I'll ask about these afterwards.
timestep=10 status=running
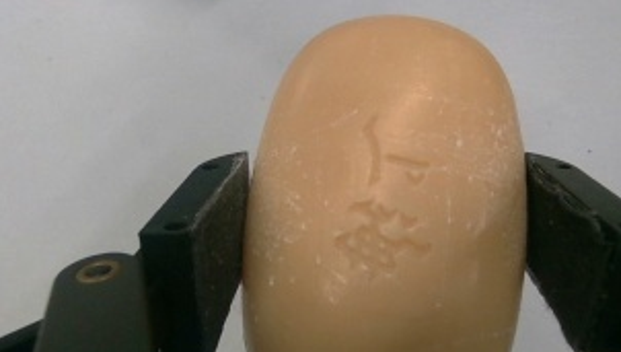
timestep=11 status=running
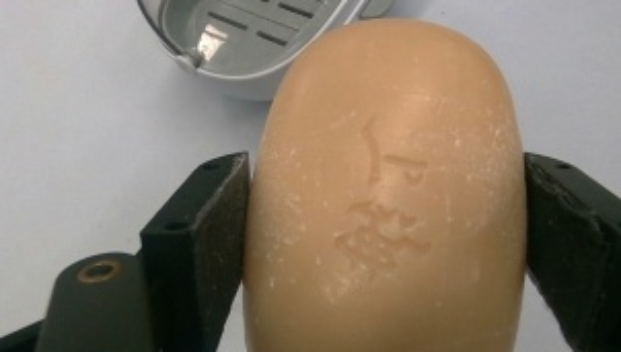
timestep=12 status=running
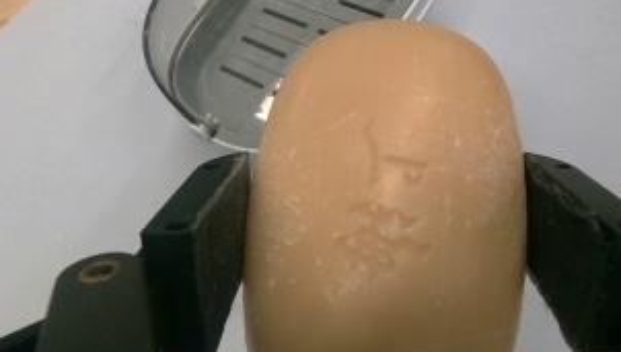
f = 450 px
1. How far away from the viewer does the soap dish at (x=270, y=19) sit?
20.0 cm.
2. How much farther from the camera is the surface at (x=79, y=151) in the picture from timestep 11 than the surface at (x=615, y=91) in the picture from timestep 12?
3.2 cm.
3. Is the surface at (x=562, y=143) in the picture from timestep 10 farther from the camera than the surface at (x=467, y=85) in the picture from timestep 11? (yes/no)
Yes.
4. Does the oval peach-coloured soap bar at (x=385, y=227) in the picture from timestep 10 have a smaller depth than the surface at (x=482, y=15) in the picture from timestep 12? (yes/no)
Yes.
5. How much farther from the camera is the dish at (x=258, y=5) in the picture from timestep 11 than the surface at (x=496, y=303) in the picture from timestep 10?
12.4 cm.
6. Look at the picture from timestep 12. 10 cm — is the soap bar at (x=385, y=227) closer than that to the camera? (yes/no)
Yes.
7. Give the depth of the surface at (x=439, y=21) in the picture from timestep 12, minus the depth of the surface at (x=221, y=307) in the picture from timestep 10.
13.9 cm.
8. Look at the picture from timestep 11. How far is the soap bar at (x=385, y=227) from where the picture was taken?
7.9 cm.
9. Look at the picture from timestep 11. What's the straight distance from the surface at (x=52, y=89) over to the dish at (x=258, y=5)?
12.3 cm.
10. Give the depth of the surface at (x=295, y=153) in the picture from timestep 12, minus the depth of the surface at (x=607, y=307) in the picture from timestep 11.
2.1 cm.
